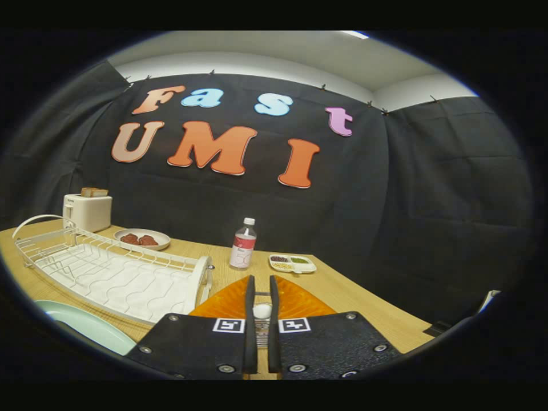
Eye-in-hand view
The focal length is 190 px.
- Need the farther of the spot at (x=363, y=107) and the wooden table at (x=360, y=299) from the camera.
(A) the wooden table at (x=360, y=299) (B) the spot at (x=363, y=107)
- (B)
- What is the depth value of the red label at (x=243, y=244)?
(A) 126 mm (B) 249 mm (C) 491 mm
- (C)
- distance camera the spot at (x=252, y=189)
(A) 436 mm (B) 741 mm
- (B)
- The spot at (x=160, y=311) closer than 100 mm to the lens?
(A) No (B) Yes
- (A)
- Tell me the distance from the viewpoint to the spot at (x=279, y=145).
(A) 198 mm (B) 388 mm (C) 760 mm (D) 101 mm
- (C)
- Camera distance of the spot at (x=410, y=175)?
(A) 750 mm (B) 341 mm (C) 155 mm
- (A)
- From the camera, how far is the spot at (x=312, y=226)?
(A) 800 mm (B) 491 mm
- (A)
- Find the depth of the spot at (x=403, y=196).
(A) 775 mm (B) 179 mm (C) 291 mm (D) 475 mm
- (A)
